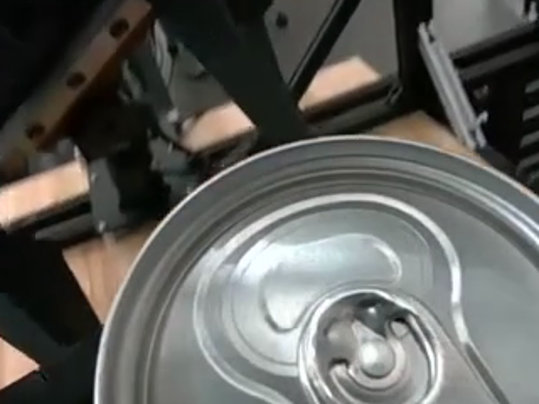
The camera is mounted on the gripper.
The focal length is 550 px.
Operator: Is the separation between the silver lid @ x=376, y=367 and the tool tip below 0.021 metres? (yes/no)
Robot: No.
